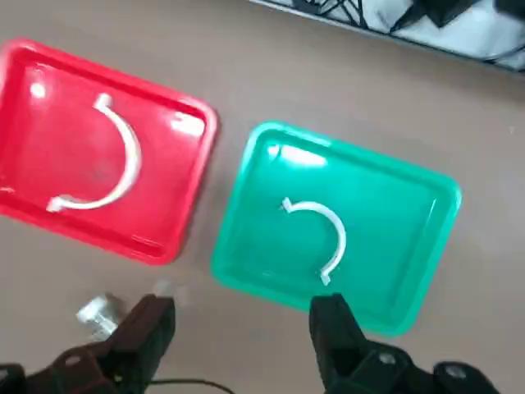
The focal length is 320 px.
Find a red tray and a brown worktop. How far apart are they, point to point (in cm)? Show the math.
Red tray: pixel (168, 231), depth ≈ 51.1 cm
Brown worktop: pixel (247, 82), depth ≈ 48.3 cm
Offset across the image ≈ 26.3 cm
Depth offset = 51.1 − 48.3 = 2.8 cm
Straight-line distance = √(offset across the image² + depth offset²) = √(26.3² + 2.8²) = 26.4 cm
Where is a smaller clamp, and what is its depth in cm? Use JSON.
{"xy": [338, 231], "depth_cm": 50.1}
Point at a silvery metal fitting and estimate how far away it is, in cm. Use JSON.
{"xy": [101, 315], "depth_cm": 48.7}
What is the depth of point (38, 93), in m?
0.49
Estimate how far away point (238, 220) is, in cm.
49.8
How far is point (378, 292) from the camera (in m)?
0.52
